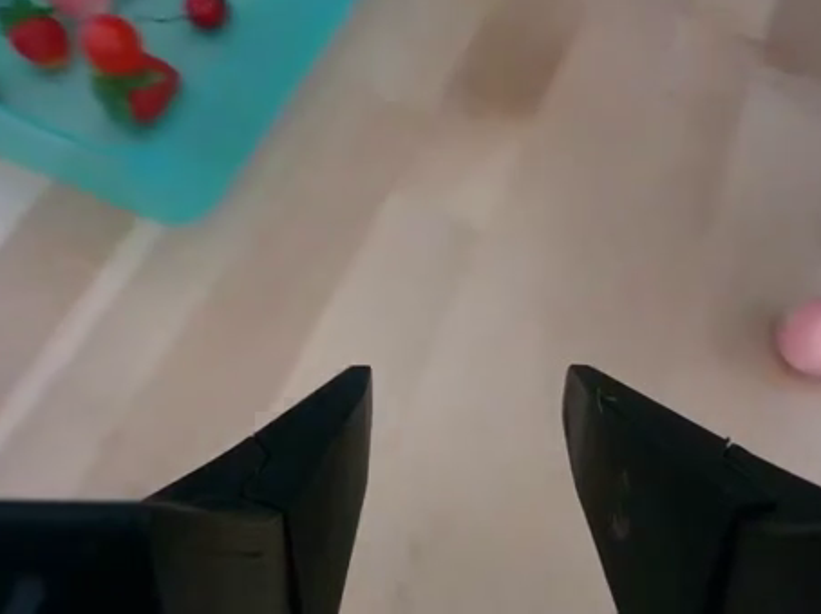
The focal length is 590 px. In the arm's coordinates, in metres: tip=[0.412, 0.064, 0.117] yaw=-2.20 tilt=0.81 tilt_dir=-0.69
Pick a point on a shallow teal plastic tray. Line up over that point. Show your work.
Shallow teal plastic tray: pixel (15, 120)
Going straight down, the gripper lands at: (413, 491)
Error right in the picture: about -0.142 m
Error up in the picture: about 0.114 m
Picture right, in the arm's axes = (cos(yaw), sin(yaw)) = (cos(-2.20), sin(-2.20)) = (-0.589, -0.808)
Picture up, in the arm's axes = (-sin(yaw), cos(yaw)) = (0.808, -0.589)
Move = error right * picture right + error up * picture up = -0.142 * (-0.589, -0.808) + 0.114 * (0.808, -0.589) = (0.176, 0.048) m
Goal = tip + move = (0.412, 0.064) + (0.176, 0.048) = (0.588, 0.112) m
Length of the move = sqrt(0.176^2 + 0.048^2) = 0.182 m
Already lined up (within 0.02 m)? 0.182 >= 0.02, so no
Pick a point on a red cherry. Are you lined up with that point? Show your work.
Red cherry: pixel (205, 6)
Going straight down, the gripper lands at: (413, 491)
Error right in the picture: about -0.103 m
Error up in the picture: about 0.227 m
Picture right, in the arm's axes = (cos(yaw), sin(yaw)) = (cos(-2.20), sin(-2.20)) = (-0.589, -0.808)
Picture up, in the arm's axes = (-sin(yaw), cos(yaw)) = (0.808, -0.589)
Move = error right * picture right + error up * picture up = -0.103 * (-0.589, -0.808) + 0.227 * (0.808, -0.589) = (0.244, -0.050) m
Goal = tip + move = (0.412, 0.064) + (0.244, -0.050) = (0.656, 0.014) m
Length of the move = sqrt(0.244^2 + (-0.050)^2) = 0.249 m
Lined up (within 0.02 m)? 0.249 >= 0.02, so no
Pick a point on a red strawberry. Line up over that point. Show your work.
Red strawberry: pixel (35, 33)
Going straight down, the gripper lands at: (413, 491)
Error right in the picture: about -0.179 m
Error up in the picture: about 0.202 m
Picture right, in the arm's axes = (cos(yaw), sin(yaw)) = (cos(-2.20), sin(-2.20)) = (-0.589, -0.808)
Picture up, in the arm's axes = (-sin(yaw), cos(yaw)) = (0.808, -0.589)
Move = error right * picture right + error up * picture up = -0.179 * (-0.589, -0.808) + 0.202 * (0.808, -0.589) = (0.269, 0.026) m
Goal = tip + move = (0.412, 0.064) + (0.269, 0.026) = (0.681, 0.090) m
Length of the move = sqrt(0.269^2 + 0.026^2) = 0.270 m
Already lined up (within 0.02 m)? 0.270 >= 0.02, so no
